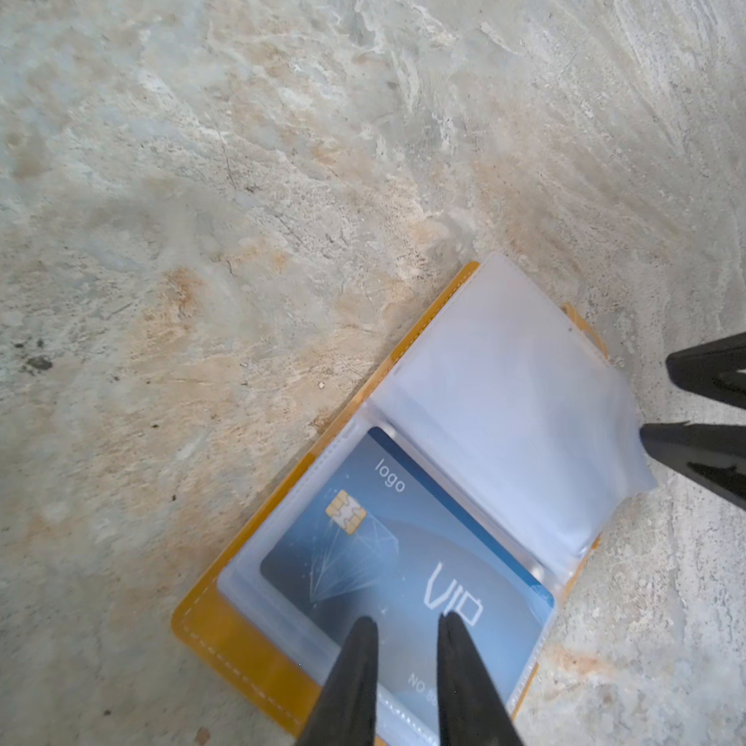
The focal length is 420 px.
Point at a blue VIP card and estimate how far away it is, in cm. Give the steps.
Pixel: (383, 552)
Edges: (315, 497), (516, 681)
Apparent span = sqrt((516 - 315)**2 + (681 - 497)**2) = 273 px
Actual span ~ 8.6 cm
Distance from the camera = focal length * actual span / apparent span = 420 * 8.6 / 273 = 13.2 cm
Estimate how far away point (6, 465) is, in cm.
11.4
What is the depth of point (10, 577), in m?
0.109
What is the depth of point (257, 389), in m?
0.141
